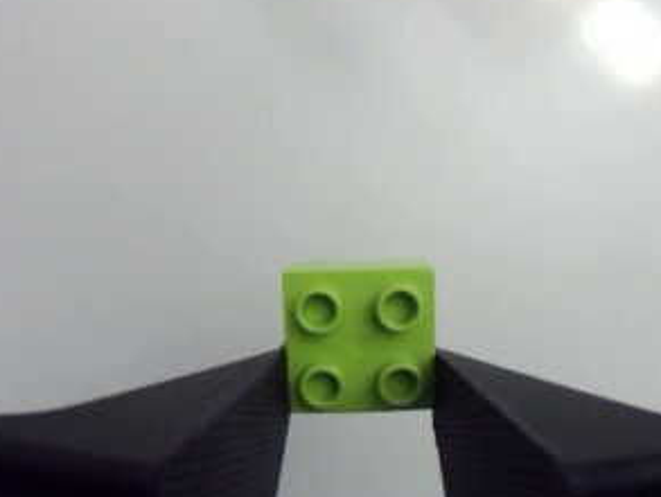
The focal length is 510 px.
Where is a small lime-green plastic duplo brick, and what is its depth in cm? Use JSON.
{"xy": [359, 306], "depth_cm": 10.3}
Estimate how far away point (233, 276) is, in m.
0.225
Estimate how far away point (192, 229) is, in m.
0.226
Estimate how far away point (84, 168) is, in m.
0.225
